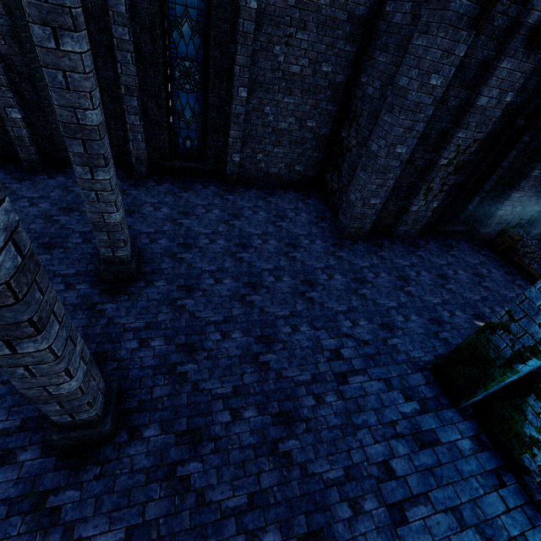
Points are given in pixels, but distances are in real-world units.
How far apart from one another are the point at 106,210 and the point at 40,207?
4031mm

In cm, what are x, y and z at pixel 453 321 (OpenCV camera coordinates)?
(473, 132, 699)

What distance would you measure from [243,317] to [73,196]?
617 cm

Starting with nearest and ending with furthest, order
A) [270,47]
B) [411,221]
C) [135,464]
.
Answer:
[135,464] → [270,47] → [411,221]

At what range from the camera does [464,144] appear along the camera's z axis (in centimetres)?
728

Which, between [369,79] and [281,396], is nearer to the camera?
[281,396]

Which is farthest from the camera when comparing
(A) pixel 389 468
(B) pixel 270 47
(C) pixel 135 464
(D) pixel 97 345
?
(B) pixel 270 47

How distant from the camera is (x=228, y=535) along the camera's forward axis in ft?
11.2

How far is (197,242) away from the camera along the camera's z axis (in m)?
7.30

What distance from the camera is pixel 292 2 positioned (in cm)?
695

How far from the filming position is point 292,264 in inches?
291

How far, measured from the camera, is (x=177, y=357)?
16.1ft

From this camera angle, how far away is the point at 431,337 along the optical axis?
21.1ft

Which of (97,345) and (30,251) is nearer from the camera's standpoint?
(30,251)

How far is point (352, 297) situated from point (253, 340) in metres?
2.95

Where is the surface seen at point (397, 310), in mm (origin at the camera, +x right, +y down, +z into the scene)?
(3239, 1022, 6887)

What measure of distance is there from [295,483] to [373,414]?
5.99ft

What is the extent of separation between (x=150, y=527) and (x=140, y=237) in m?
5.74

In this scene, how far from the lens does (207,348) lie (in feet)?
16.9

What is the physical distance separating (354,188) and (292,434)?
6666 mm

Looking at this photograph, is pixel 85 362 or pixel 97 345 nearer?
pixel 85 362

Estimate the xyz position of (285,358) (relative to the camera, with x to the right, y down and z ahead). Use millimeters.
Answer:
(291, 1735, 5312)

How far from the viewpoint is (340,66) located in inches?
322
